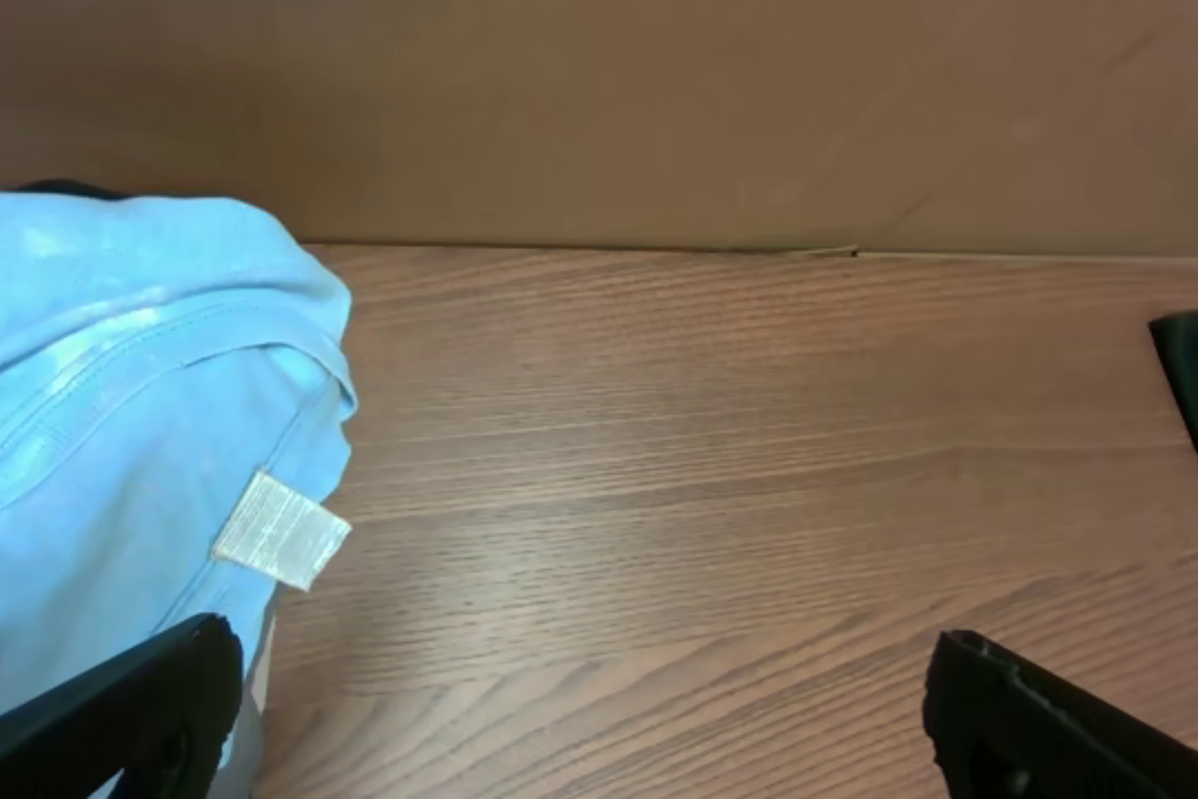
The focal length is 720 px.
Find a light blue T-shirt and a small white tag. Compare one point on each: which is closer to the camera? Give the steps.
Light blue T-shirt: at (76, 444), depth ~ 20.7 cm
Small white tag: at (285, 533), depth ~ 23.1 cm
Depths: 20.7 < 23.1
Answer: light blue T-shirt
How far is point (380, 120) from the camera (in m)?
0.328
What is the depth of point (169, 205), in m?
0.250
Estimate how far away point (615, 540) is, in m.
0.427
